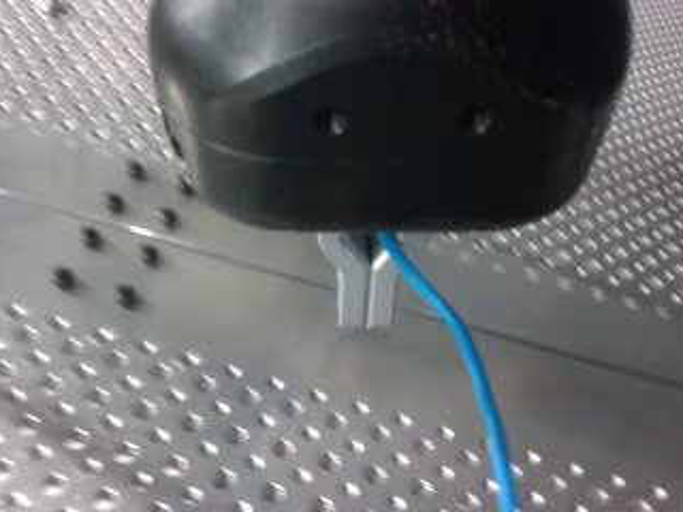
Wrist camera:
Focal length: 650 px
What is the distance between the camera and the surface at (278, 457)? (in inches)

10.5 inches

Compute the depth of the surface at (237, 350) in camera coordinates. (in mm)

302 millimetres

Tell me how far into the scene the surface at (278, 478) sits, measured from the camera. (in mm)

261 millimetres

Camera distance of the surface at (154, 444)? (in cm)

25.8 centimetres

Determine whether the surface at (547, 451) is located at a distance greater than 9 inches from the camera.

Yes

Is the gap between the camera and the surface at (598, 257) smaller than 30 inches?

Yes

